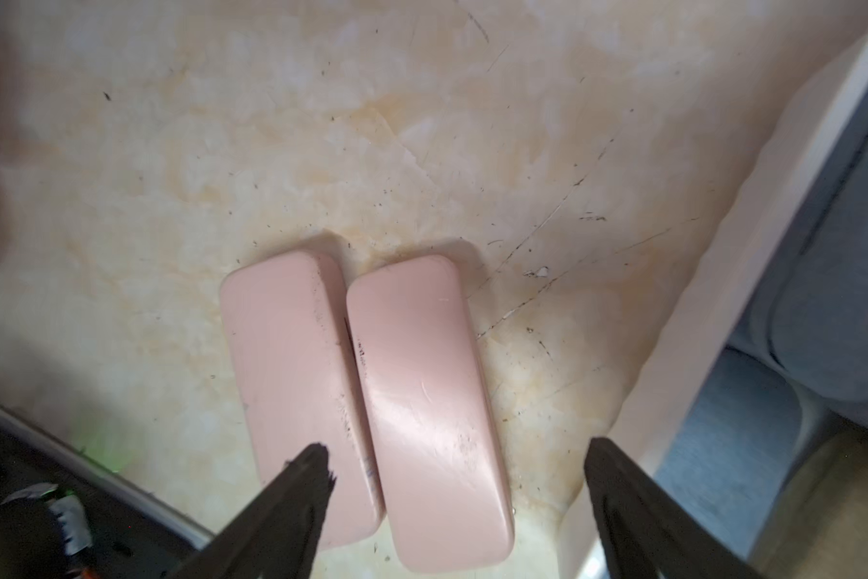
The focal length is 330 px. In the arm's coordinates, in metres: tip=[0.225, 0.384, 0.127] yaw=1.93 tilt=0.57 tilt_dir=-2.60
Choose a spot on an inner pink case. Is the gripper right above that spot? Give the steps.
Inner pink case: at (430, 411)
Going straight down, the gripper lands at: (472, 399)
Offset right in the picture ≈ -0.024 m
Offset up in the picture ≈ -0.007 m
Picture right, in the arm's axes = (cos(yaw), sin(yaw)) = (cos(1.93), sin(1.93)) = (-0.352, 0.936)
Picture up, in the arm's axes = (-sin(yaw), cos(yaw)) = (-0.936, -0.352)
Move = offset right · picture right + offset up · picture up = -0.024 · (-0.352, 0.936) + (-0.007) · (-0.936, -0.352) = (0.015, -0.020) m
New position = tip + move = (0.225, 0.384) + (0.015, -0.020) = (0.240, 0.364) m
Length of the move = √(0.015² + (-0.020)²) = 0.025 m
Lined up (within 0.02 m)? 0.025 ≥ 0.02, so no
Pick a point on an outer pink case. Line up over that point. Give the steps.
Outer pink case: at (289, 381)
Going straight down, the gripper lands at: (472, 399)
Offset right in the picture ≈ -0.108 m
Offset up in the picture ≈ 0.008 m
Picture right, in the arm's axes = (cos(yaw), sin(yaw)) = (cos(1.93), sin(1.93)) = (-0.352, 0.936)
Picture up, in the arm's axes = (-sin(yaw), cos(yaw)) = (-0.936, -0.352)
Move = offset right · picture right + offset up · picture up = -0.108 · (-0.352, 0.936) + 0.008 · (-0.936, -0.352) = (0.031, -0.104) m
New position = tip + move = (0.225, 0.384) + (0.031, -0.104) = (0.256, 0.280) m
Length of the move = √(0.031² + (-0.104)²) = 0.109 m
Lined up before moving (within 0.02 m)? 0.109 ≥ 0.02, so no
